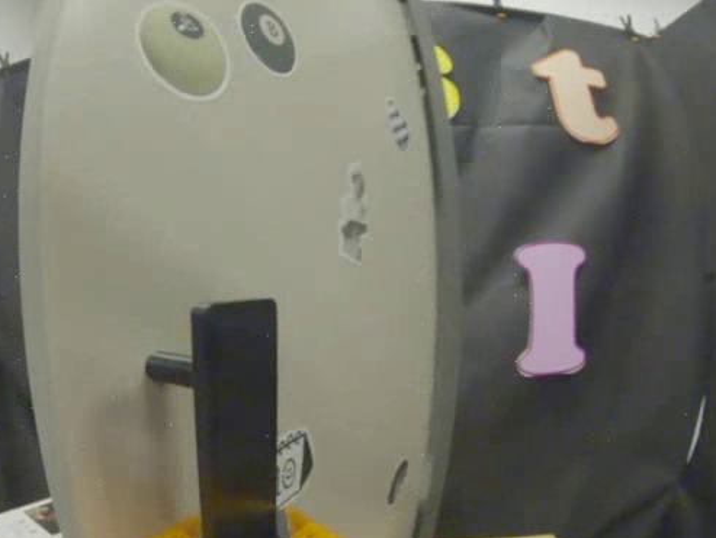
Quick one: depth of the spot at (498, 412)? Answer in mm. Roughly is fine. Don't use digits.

Eight hundred seventy millimetres

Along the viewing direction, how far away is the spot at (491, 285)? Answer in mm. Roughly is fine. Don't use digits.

Eight hundred eighty-three millimetres

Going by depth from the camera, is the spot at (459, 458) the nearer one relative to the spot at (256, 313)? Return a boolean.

False

